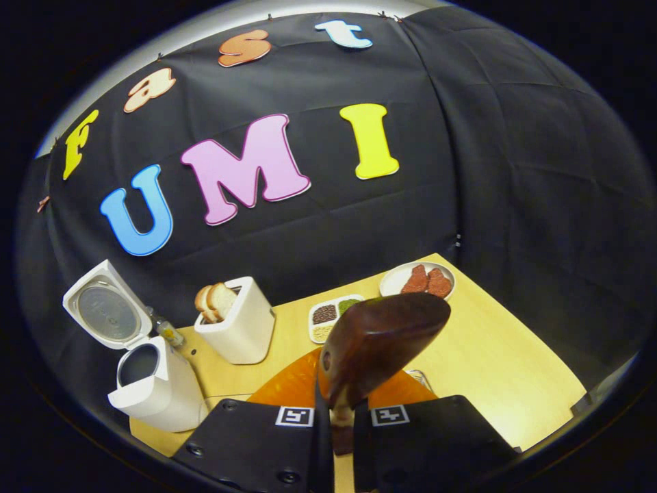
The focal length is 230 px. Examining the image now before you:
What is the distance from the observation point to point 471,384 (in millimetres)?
254

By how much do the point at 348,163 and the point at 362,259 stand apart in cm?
39.7

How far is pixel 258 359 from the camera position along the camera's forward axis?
0.458 m

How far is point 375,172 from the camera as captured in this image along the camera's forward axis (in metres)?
0.699

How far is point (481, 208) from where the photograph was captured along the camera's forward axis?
2.311ft

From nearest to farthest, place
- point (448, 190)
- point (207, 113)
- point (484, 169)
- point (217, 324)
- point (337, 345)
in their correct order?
point (337, 345), point (217, 324), point (207, 113), point (484, 169), point (448, 190)

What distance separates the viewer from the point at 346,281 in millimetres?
829

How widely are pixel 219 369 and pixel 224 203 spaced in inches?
22.33

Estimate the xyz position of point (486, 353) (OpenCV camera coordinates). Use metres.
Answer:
(0.313, 0.242, 0.299)

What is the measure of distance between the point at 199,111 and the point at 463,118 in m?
0.943

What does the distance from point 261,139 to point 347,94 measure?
344mm

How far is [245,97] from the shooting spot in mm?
514

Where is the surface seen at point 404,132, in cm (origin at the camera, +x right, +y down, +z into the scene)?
(26.9, -47.2, 66.0)

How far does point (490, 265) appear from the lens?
29.34 inches

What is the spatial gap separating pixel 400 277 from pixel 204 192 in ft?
2.246

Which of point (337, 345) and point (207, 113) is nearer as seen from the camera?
point (337, 345)

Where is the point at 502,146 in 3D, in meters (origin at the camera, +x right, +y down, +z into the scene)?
(0.596, -0.404, 0.499)

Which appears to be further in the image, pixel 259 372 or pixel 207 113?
pixel 207 113

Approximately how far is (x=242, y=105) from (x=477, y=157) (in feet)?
2.805

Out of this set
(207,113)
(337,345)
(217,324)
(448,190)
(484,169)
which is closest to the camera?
(337,345)

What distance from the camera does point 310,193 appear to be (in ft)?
2.241

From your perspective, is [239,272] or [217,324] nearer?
[217,324]

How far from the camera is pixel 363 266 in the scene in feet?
2.699
